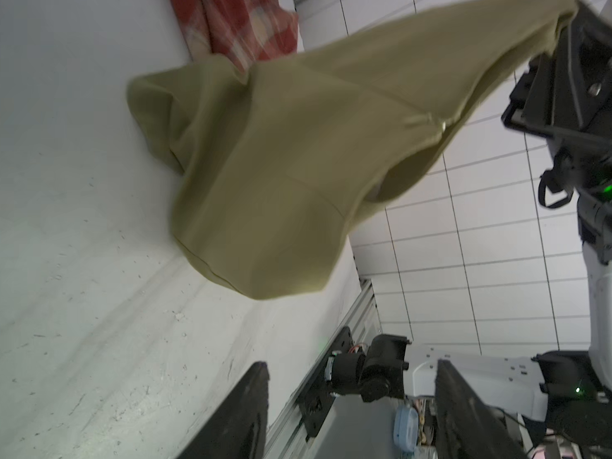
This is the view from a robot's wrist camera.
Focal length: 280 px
I need to move sideways to line up with the cloth at x=234, y=21, and the move is 150 millimeters to the left.
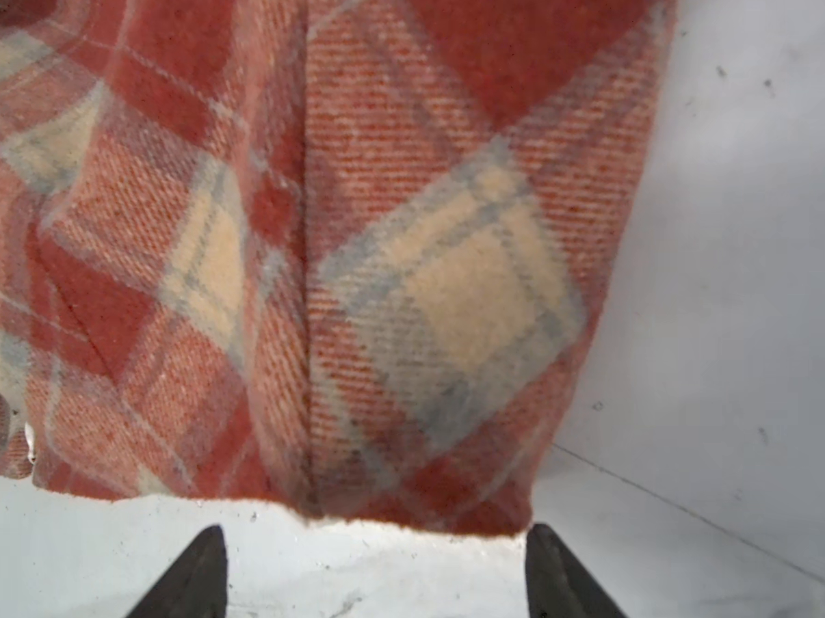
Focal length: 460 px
I need to move sideways to line up with the plaid cloth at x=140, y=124, and the move is 69 millimeters to the left.
